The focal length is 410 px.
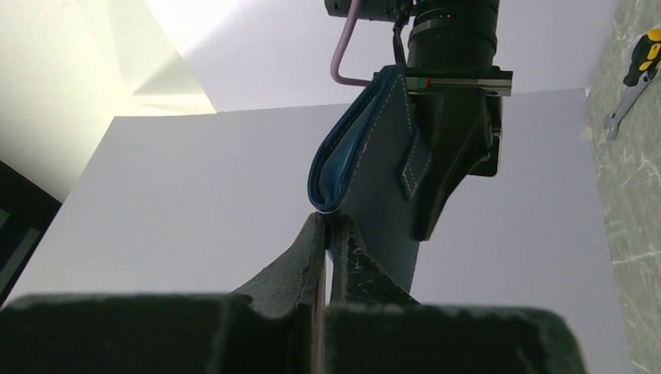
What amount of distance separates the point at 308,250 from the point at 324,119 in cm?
85.4

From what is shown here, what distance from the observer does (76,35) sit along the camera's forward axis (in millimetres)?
910

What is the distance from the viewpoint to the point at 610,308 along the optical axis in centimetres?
61.8

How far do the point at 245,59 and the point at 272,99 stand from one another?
129mm

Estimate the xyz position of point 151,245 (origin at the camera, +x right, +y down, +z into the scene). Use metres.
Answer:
(-0.376, 0.123, 0.882)

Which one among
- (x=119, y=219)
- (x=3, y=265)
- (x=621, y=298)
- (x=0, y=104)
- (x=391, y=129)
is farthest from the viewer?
(x=3, y=265)

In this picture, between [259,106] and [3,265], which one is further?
[3,265]

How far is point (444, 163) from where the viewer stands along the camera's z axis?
21.7 cm

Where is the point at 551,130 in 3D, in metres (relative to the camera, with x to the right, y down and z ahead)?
(0.443, -0.114, 0.789)

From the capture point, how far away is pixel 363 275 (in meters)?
0.091

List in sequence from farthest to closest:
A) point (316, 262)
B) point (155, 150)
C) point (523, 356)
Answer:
point (155, 150)
point (316, 262)
point (523, 356)

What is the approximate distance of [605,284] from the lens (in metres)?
0.635

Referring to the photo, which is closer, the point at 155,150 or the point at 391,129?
the point at 391,129

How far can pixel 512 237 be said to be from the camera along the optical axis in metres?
0.709

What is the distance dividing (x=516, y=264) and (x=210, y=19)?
2.396 ft

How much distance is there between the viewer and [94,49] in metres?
0.937

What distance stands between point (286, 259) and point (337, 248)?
0.017m

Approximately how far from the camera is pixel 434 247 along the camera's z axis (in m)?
0.734

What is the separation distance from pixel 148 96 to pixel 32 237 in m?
1.114

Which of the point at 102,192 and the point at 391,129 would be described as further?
the point at 102,192

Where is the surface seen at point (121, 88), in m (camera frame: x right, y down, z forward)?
(-0.522, -0.247, 1.043)

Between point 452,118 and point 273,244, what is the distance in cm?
64.2

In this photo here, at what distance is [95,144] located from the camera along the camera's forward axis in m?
1.310
